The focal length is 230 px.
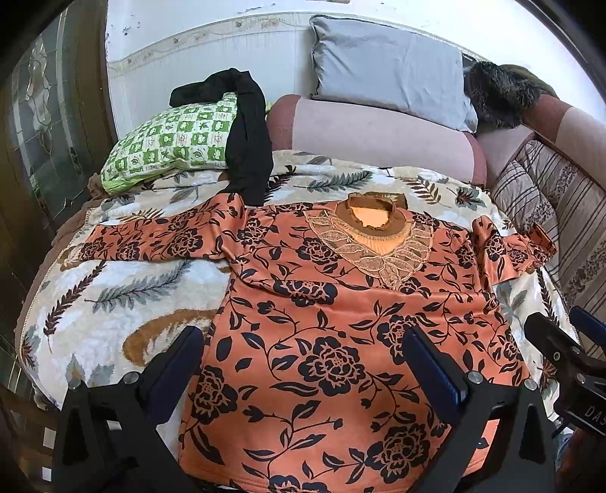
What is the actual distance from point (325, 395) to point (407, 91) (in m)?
0.866

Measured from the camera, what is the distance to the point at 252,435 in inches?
7.31

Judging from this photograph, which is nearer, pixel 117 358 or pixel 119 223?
pixel 117 358

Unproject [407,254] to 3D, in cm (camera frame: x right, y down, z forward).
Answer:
(19.3, -1.0, 39.5)

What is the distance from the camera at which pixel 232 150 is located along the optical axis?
507mm

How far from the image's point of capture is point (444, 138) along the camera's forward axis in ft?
1.953

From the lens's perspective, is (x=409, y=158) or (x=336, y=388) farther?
(x=409, y=158)

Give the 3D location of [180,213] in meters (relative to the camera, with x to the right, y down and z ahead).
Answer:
(-0.261, -0.100, 0.444)

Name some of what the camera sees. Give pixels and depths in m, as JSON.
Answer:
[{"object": "grey pillow", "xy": [390, 68], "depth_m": 0.540}, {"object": "pink bolster", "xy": [379, 133], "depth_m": 0.602}, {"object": "leaf-print blanket", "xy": [125, 288], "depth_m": 0.307}, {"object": "green checked pillow", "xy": [167, 144], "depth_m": 0.467}, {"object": "black garment", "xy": [246, 144], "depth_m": 0.512}]

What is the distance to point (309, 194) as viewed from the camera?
1.755 ft

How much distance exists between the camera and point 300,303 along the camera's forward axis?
0.306 m

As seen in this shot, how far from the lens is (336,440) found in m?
0.181

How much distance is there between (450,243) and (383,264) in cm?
19.6

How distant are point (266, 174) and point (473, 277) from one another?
0.512m

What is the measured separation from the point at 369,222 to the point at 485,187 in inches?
23.65

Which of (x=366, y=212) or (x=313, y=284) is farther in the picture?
(x=366, y=212)

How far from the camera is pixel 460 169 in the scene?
602 mm

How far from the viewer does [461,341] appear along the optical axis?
0.264 meters
